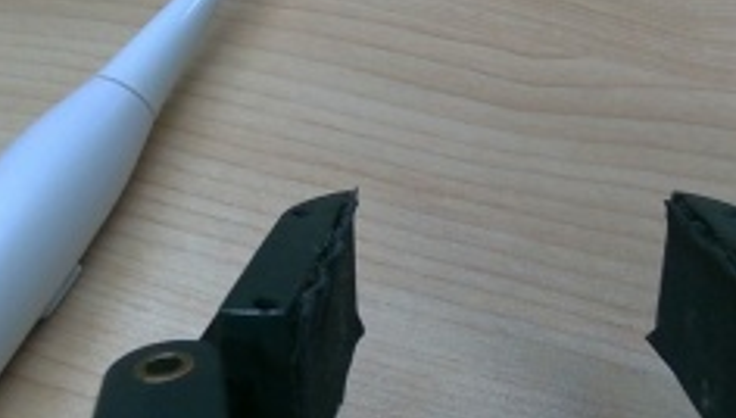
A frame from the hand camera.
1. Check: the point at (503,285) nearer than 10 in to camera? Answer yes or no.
yes
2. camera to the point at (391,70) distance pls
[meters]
Around 0.177 m.
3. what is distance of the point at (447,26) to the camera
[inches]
Approximately 7.2 in.
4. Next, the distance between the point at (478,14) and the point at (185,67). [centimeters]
About 7.9 cm.
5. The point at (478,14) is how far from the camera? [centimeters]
Maybe 18.4 cm.
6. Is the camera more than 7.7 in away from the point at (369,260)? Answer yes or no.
no
